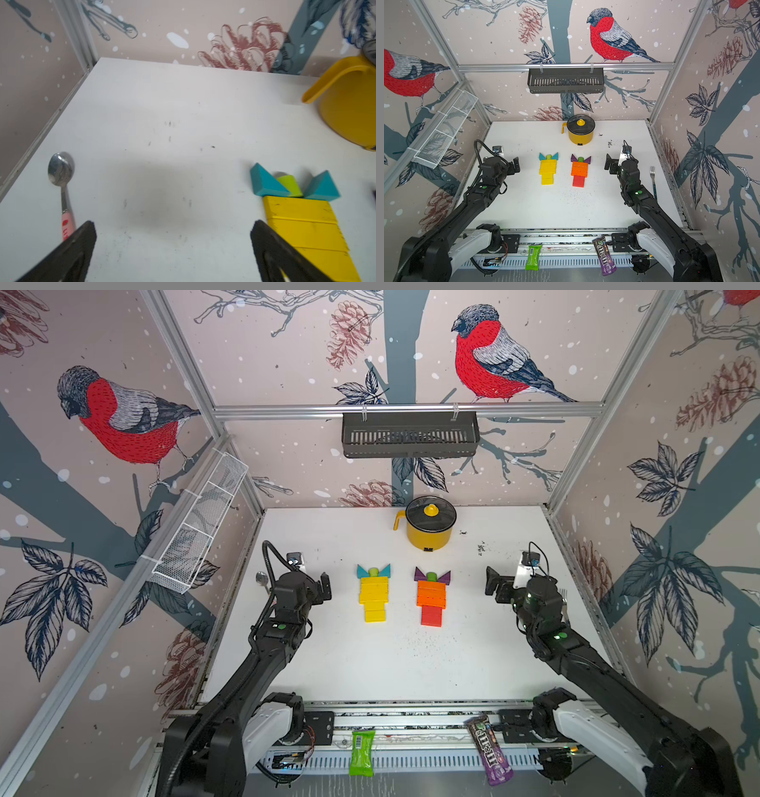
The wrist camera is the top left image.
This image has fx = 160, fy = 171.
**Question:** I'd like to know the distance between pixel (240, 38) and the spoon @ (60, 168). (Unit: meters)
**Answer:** About 0.50 meters.

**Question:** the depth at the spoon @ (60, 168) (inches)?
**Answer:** About 9 inches.

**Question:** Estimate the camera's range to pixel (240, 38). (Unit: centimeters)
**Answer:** About 44 centimeters.

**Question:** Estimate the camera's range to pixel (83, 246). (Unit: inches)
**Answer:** About 3 inches.

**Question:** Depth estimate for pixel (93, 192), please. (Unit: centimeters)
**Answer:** About 24 centimeters.

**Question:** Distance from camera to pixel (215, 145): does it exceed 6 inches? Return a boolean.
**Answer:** True

